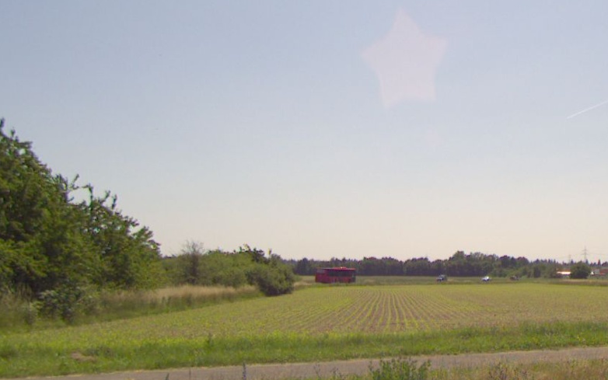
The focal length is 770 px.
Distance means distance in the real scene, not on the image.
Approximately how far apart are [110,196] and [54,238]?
34.1 feet

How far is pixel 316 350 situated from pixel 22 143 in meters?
23.7

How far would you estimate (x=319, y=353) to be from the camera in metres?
14.8

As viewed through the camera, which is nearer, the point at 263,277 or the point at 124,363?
the point at 124,363

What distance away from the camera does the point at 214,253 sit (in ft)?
260

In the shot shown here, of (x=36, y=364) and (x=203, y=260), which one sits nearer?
(x=36, y=364)

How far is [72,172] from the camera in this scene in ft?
147

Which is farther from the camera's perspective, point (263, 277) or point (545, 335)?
point (263, 277)

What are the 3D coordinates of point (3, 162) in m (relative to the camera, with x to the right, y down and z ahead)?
(-12.67, -1.06, 35.53)

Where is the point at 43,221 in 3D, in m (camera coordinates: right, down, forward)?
(-10.34, 1.31, 32.97)

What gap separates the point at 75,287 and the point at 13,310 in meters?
4.79

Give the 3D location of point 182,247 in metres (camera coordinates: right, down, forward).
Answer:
(-10.22, 4.91, 68.65)

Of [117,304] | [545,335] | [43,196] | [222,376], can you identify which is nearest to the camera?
[222,376]

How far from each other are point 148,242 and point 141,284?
430 cm

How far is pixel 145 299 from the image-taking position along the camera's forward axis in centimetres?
4031

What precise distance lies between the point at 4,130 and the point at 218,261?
42.5 metres

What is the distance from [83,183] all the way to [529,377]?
36.4m

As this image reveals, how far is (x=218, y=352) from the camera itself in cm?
1470

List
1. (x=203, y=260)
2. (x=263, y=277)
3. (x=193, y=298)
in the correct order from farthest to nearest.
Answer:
(x=263, y=277)
(x=203, y=260)
(x=193, y=298)

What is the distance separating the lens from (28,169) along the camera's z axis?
1385 inches

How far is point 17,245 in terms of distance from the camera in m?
30.1

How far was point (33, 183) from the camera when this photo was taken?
33.1m

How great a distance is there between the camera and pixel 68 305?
104 feet
